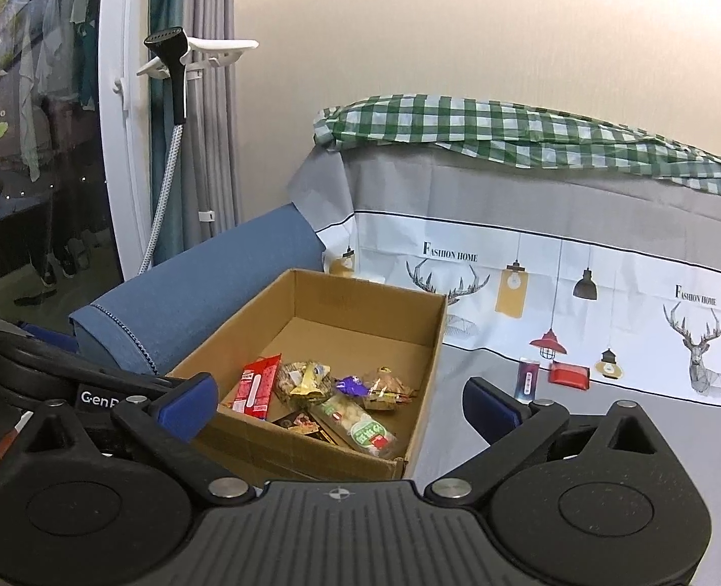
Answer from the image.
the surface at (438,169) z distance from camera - 81.4 cm
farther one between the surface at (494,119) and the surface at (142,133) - the surface at (142,133)
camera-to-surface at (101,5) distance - 71.4 cm
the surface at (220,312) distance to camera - 53.8 cm
